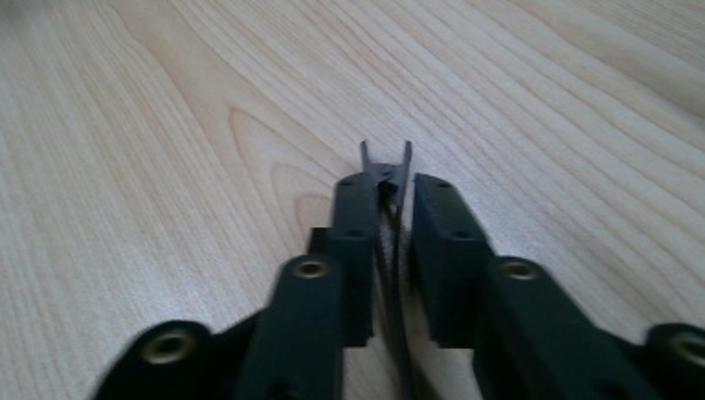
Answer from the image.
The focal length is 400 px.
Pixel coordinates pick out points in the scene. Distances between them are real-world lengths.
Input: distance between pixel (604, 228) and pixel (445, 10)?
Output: About 10.2 centimetres.
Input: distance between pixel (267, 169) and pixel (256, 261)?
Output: About 3.1 centimetres.
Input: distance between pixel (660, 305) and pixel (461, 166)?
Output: About 6.1 centimetres.
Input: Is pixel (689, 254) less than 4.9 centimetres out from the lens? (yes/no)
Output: No.
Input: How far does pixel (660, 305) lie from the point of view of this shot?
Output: About 9.6 centimetres.
